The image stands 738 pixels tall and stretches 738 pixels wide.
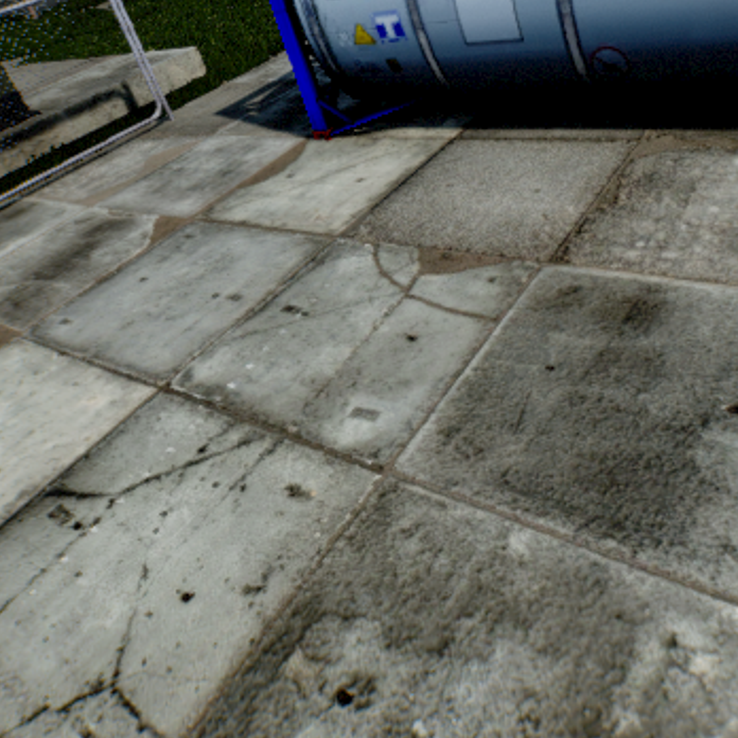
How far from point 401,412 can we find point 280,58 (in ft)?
33.5

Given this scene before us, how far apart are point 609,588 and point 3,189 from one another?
33.1ft

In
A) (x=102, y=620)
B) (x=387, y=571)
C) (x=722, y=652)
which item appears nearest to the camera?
(x=722, y=652)

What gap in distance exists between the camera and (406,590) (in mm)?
3096

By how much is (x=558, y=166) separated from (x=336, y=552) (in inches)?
157

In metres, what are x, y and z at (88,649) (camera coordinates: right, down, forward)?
(-1.26, 1.24, 3.38)

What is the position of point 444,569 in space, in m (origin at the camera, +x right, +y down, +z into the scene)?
(0.34, 0.86, 3.11)

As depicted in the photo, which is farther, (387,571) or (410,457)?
(410,457)

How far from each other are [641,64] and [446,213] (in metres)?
2.08

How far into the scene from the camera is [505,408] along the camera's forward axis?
12.2ft

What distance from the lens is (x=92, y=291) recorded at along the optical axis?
636 cm

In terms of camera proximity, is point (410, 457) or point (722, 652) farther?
point (410, 457)

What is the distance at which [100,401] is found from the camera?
4.92 meters

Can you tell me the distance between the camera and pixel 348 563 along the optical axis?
3.30 metres

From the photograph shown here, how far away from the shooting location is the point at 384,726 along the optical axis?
2709 mm

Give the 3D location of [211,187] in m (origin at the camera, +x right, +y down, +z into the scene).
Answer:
(-1.79, -2.09, 7.66)

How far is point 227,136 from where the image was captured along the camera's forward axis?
29.6ft

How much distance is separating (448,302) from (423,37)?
10.4ft

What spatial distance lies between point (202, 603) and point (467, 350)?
6.51 ft

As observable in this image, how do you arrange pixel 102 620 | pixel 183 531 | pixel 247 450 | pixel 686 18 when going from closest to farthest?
pixel 102 620, pixel 183 531, pixel 247 450, pixel 686 18

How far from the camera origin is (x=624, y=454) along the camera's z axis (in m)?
3.26

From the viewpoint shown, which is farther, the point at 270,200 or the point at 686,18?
the point at 270,200

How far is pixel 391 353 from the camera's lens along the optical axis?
4388mm
